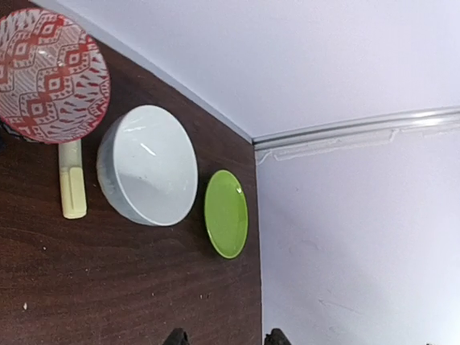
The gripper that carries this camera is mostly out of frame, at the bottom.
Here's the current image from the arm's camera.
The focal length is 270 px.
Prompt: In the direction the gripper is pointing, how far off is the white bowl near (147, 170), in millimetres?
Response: 225 millimetres

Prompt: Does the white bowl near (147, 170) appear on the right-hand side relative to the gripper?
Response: No

